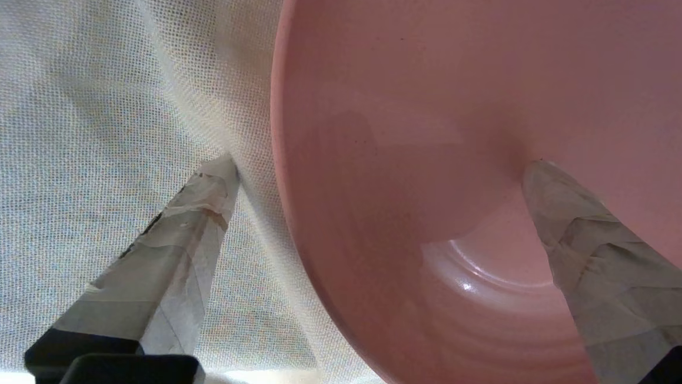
Measured from the camera, the plate located at x=475, y=123 is thirteen centimetres away.
In terms of distance to the camera, between pixel x=132, y=13 and pixel x=438, y=297 the larger belongs to pixel x=438, y=297.
The white cloth located at x=63, y=123 and the plate located at x=475, y=123 sit about thirteen centimetres from each other.
The distance from pixel x=132, y=13 to pixel x=634, y=132 is eighteen centimetres.
Depth comparison of the white cloth located at x=63, y=123 and pixel x=634, y=132: the farther is pixel x=634, y=132.
Seen from the camera, pixel x=74, y=264 lies at a depth of twelve centimetres.
The distance from the camera to pixel x=173, y=79 is eleven centimetres.
